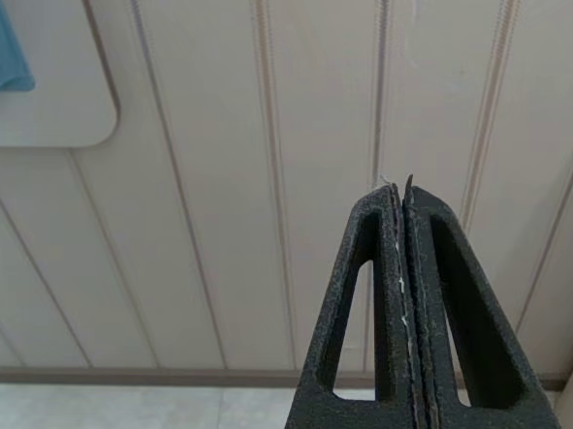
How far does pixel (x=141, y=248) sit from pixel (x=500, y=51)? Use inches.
21.6
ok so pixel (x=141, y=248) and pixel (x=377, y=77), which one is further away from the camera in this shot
pixel (x=141, y=248)
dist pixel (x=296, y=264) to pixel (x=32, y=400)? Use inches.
23.0
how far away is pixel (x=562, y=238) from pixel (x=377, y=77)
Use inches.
14.2
